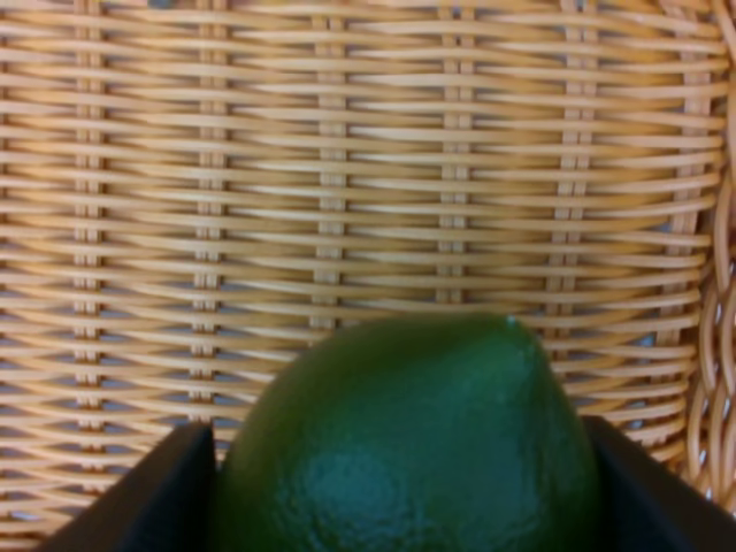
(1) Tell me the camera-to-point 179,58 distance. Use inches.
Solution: 6.8 inches
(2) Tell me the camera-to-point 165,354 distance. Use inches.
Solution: 7.3 inches
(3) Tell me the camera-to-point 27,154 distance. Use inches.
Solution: 6.9 inches
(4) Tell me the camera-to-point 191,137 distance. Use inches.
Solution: 6.9 inches
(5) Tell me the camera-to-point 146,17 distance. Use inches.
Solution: 6.7 inches
